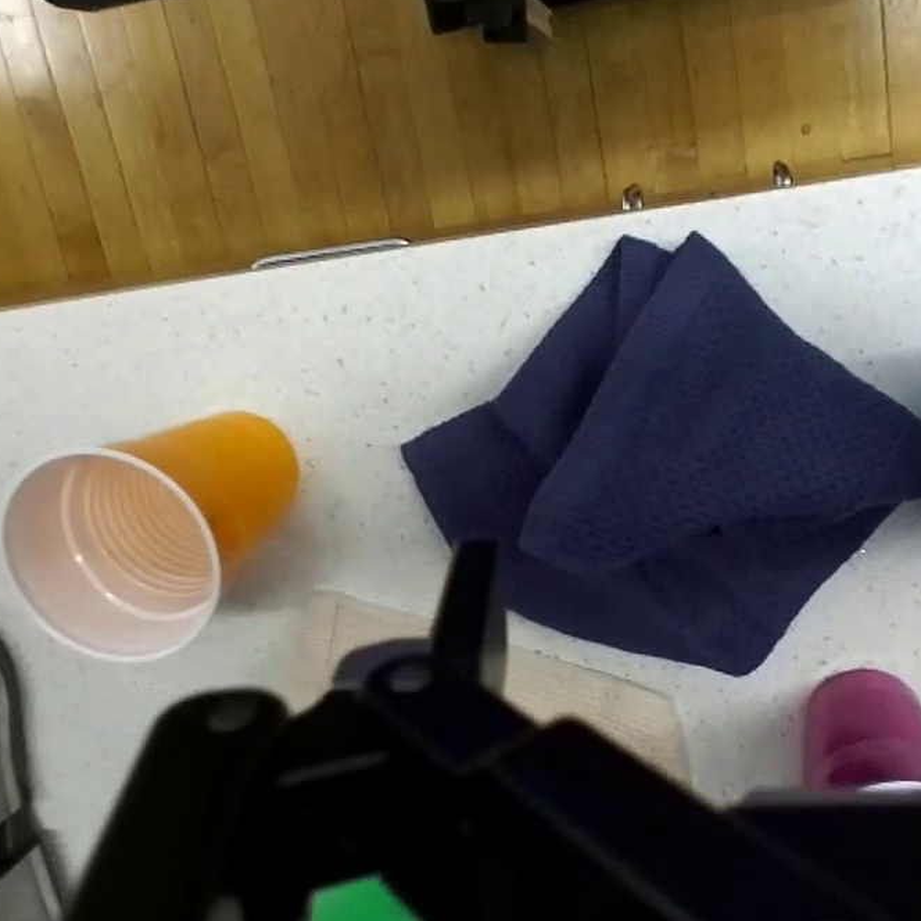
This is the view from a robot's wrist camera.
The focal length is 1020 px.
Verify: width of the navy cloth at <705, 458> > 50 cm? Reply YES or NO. NO
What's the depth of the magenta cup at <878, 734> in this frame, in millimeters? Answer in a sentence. From the viewpoint of this photo, the magenta cup at <878, 734> is 442 mm away.
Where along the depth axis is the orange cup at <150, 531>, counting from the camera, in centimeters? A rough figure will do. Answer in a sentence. The orange cup at <150, 531> is at a depth of 47 cm.
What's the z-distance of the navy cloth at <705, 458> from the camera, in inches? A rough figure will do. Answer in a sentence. The navy cloth at <705, 458> has a depth from the camera of 16 in.
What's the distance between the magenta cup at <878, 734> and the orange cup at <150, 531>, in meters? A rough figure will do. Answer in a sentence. The distance of the magenta cup at <878, 734> from the orange cup at <150, 531> is about 0.34 m.
